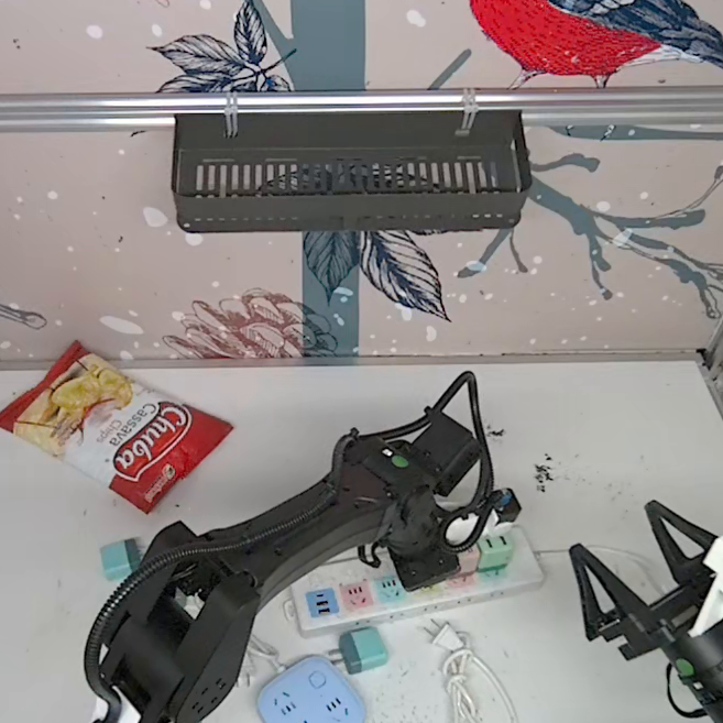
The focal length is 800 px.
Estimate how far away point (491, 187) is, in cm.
94.8
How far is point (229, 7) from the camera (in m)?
0.889
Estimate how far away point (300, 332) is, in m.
1.241
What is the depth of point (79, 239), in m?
1.118
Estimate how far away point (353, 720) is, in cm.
86.0
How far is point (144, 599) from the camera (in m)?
0.587
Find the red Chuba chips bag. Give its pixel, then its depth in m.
(123, 431), 1.097 m
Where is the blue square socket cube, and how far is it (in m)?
(313, 711), 0.863 m
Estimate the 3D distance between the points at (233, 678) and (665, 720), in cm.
39.2
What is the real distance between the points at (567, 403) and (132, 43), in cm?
76.5
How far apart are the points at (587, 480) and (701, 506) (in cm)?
14.6
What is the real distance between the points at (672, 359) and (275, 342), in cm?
61.9
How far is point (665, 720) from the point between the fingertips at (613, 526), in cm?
17.6
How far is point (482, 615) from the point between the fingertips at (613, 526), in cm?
28.9
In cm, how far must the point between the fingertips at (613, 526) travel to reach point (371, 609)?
32.6
